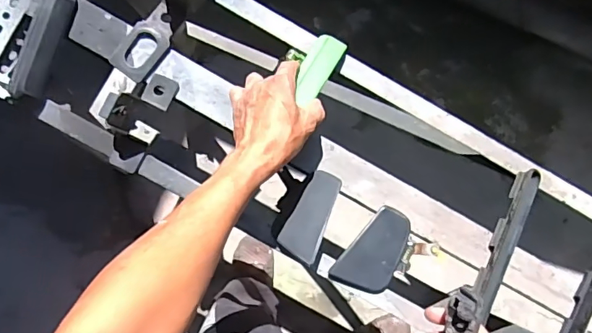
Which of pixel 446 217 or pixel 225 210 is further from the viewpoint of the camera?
pixel 446 217

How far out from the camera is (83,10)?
1.955ft

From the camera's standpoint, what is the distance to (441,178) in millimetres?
1386

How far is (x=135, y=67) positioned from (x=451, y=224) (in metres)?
0.449

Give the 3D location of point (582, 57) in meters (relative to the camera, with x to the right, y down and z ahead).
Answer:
(0.887, -0.336, 1.517)

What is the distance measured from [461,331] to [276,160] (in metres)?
0.250

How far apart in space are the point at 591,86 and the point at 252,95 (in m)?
1.378

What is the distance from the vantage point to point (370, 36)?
4.978 feet

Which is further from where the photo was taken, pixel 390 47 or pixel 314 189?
pixel 390 47

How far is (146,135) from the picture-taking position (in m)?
0.982

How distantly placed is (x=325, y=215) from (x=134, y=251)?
0.805 feet

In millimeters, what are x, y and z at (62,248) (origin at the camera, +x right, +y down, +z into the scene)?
(-716, 251, 1482)

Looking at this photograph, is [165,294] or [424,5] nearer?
[165,294]

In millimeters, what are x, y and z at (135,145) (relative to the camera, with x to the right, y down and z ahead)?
(-199, -26, 601)

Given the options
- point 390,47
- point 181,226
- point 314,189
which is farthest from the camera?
point 390,47

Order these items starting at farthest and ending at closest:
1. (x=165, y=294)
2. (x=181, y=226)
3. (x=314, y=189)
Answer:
(x=314, y=189) → (x=181, y=226) → (x=165, y=294)

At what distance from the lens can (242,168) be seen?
1.573ft

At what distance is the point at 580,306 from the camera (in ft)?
2.092

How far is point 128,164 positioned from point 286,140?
212mm

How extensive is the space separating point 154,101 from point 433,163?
98.1cm

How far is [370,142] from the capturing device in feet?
5.100

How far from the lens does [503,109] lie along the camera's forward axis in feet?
5.024

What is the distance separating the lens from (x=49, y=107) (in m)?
0.583
